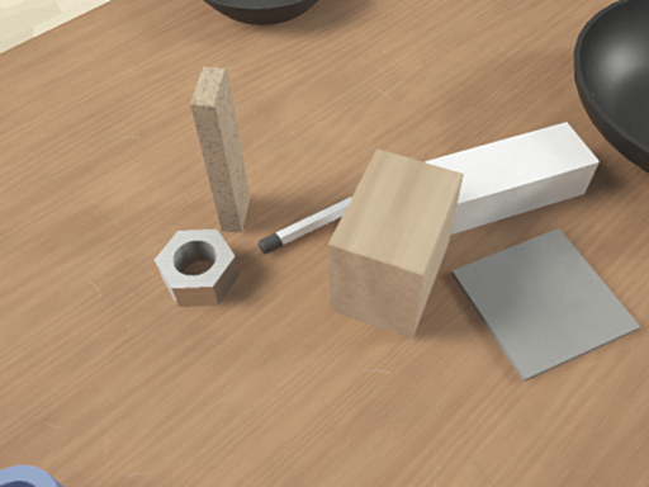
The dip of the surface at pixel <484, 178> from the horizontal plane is 0°.
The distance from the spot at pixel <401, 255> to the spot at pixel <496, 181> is 0.09 m.
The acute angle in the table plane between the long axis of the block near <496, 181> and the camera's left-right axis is 19°.
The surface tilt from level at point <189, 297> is 90°.
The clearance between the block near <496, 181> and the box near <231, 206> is 0.09 m.
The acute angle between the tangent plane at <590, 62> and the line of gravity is 37°.
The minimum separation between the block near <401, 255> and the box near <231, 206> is 0.06 m.
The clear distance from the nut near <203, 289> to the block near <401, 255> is 0.05 m.
